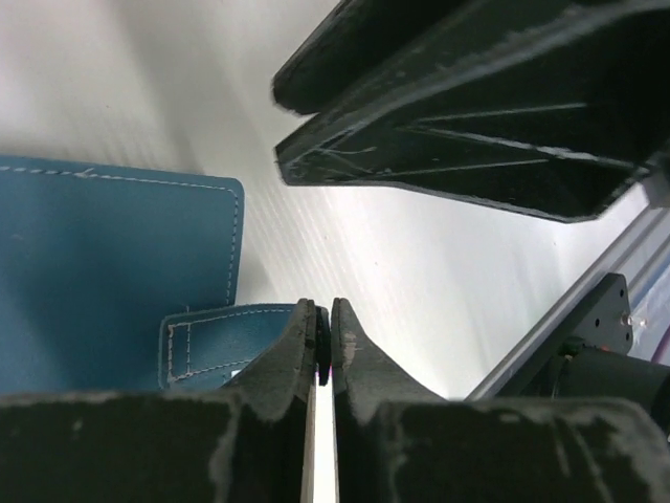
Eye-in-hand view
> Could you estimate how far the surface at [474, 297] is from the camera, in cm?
Around 24.8 cm
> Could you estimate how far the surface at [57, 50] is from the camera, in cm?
Around 12.6 cm
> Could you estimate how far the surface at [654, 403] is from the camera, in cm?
Around 23.6 cm
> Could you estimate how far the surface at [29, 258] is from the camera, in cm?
Around 11.3 cm
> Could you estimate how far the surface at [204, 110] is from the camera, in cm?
Around 15.2 cm
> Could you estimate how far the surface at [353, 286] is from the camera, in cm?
Around 19.7 cm
